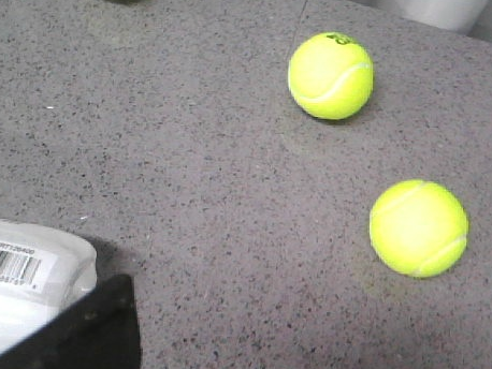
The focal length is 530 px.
Q: Relative to where the hand is now, is the tennis ball at (x=419, y=222) left or right?
(A) left
(B) right
A: B
Q: How far is the tennis ball at (x=419, y=222) from me, looking through this camera?
(A) 341 mm
(B) 1467 mm
(C) 554 mm
(D) 902 mm
A: A
